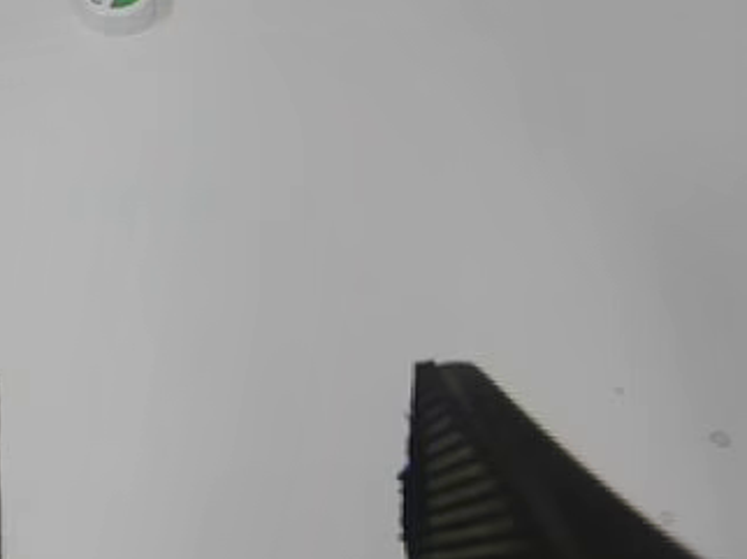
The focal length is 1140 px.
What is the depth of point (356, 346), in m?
0.39
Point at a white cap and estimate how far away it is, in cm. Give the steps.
Location: (114, 1)
Endpoints: (77, 0), (154, 0)
Span in the image = 154 - 77 = 77 px
Actual span: about 3.2 cm
Depth = focal length * actual span / span in the image = 1140 * 3.2 / 77 = 47.4 cm
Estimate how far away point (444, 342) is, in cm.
39.7
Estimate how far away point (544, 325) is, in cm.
40.3
